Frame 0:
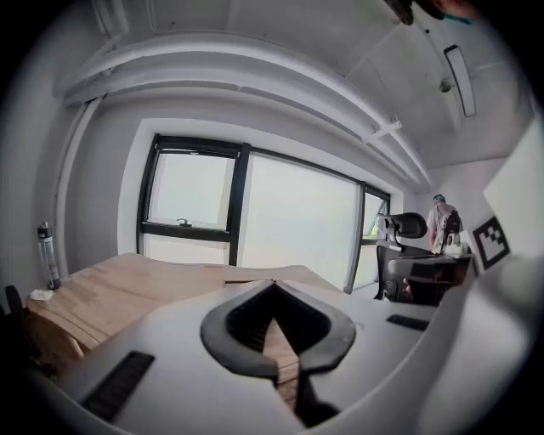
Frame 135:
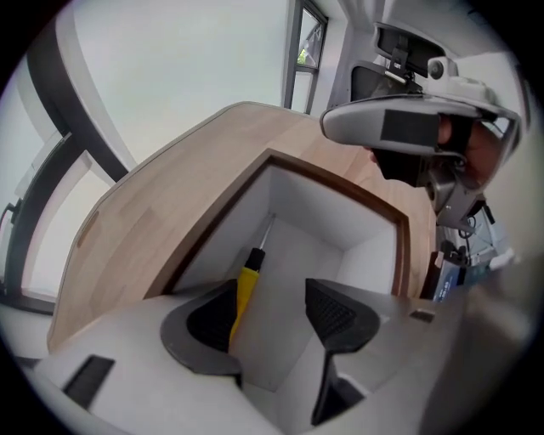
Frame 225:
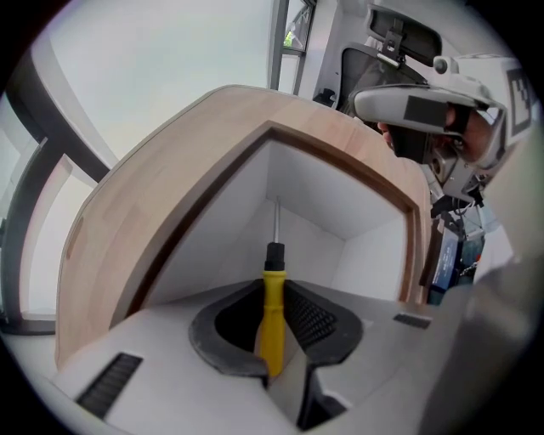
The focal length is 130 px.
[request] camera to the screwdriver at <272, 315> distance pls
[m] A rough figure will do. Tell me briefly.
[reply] Roughly 0.1 meters.
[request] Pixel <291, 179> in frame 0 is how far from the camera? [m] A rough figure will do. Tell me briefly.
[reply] About 1.4 meters from the camera.
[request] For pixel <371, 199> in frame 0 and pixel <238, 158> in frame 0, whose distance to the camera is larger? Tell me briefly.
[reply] Pixel <371, 199> in frame 0.
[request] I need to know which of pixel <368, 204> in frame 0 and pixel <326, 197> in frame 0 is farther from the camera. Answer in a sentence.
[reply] It would be pixel <368, 204> in frame 0.
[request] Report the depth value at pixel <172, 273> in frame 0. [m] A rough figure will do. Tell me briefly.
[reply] Around 0.6 meters.
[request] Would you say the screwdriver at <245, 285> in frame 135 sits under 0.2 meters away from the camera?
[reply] yep
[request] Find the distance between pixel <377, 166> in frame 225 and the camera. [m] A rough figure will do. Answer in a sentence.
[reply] The camera is 0.2 meters from pixel <377, 166> in frame 225.
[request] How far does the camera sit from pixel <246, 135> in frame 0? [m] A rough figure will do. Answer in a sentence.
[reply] It's roughly 1.0 meters from the lens.
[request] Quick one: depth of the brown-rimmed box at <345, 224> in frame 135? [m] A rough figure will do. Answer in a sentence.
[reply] It's roughly 0.1 meters from the lens.
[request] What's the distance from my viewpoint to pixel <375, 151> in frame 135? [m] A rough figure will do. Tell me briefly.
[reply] Looks like 0.1 meters.
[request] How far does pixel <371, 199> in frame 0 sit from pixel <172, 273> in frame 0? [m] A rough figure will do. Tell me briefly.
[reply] Somewhere around 2.7 meters.
